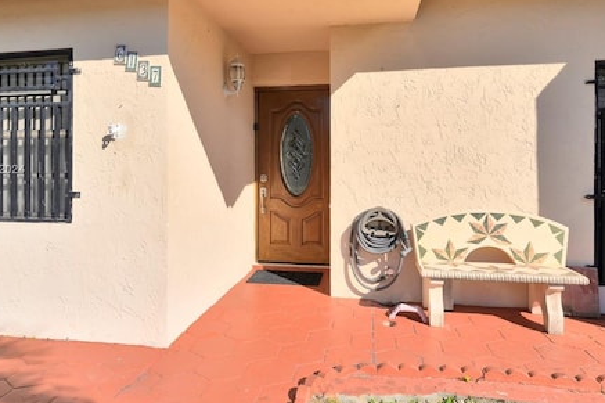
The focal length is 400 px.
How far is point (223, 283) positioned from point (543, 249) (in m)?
3.84

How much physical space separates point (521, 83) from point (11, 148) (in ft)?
18.6

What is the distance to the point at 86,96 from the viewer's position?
148 inches

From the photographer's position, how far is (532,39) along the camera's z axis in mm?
4524

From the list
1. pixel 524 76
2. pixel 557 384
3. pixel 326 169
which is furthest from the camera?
pixel 326 169

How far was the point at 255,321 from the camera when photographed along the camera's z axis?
4.49 meters

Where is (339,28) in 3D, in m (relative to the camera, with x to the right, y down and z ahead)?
(0.47, -2.19, 4.85)

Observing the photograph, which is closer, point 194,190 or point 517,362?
point 517,362

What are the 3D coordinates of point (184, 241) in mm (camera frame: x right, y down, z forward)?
(-1236, 410, 4163)

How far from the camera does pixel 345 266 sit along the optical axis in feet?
16.9

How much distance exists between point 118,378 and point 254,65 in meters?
4.80

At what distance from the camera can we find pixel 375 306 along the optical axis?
4.94 meters

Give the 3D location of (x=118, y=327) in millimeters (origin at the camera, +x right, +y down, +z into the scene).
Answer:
(-1800, 1217, 3927)

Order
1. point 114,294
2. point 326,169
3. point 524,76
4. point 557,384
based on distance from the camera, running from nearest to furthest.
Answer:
point 557,384 < point 114,294 < point 524,76 < point 326,169

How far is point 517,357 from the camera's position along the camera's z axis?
3.69 meters

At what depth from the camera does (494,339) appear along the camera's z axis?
4.04 metres

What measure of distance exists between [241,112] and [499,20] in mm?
3601

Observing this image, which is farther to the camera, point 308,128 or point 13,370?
point 308,128

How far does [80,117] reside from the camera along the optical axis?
12.5 feet

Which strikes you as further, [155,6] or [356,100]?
[356,100]

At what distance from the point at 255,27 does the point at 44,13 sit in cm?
235

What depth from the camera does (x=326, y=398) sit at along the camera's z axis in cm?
310

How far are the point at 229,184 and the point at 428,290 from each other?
2.90 meters
